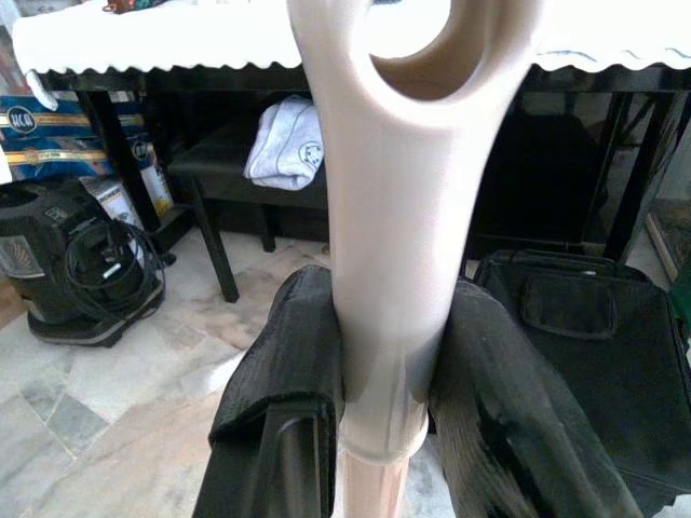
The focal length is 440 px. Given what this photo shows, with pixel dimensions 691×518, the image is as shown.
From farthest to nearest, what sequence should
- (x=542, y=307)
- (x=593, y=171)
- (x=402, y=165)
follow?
(x=593, y=171), (x=542, y=307), (x=402, y=165)

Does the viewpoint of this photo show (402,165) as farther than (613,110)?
No

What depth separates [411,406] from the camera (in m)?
0.088

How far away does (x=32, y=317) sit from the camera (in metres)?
1.113

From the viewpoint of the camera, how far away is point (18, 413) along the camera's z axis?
3.218 ft

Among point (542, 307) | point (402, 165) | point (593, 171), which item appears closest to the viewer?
point (402, 165)

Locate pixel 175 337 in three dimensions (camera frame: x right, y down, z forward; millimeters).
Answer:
(-450, 205, 1127)

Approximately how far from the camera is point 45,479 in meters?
0.860

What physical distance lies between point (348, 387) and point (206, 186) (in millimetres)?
941

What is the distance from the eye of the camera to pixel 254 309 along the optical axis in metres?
1.187

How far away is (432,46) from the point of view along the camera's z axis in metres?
0.067

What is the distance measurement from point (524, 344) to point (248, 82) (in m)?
0.878

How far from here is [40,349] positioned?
1.131 m

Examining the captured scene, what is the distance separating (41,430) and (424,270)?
1170 millimetres

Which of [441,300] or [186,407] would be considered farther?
[186,407]

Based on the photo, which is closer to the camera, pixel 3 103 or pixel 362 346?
pixel 362 346

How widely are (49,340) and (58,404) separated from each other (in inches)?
7.72

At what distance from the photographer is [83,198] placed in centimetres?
103.0

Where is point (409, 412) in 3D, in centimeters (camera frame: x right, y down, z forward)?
(1.2, 3.2, 8.9)

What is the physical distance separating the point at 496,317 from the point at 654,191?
38.79 inches

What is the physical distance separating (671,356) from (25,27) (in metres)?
1.399

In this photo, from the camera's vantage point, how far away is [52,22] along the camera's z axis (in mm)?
912

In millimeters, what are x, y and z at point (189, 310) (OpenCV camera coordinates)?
(-441, 144, 1201)
